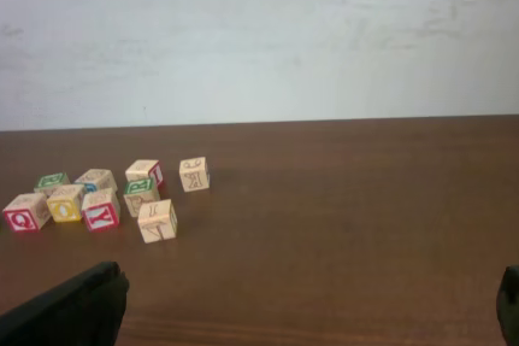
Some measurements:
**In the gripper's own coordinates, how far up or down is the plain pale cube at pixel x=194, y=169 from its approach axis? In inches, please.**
down: 6.1 inches

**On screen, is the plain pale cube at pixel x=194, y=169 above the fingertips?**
yes

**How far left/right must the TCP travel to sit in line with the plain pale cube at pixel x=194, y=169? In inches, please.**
left: 5.5 inches

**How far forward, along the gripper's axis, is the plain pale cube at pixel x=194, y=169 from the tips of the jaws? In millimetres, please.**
336 millimetres

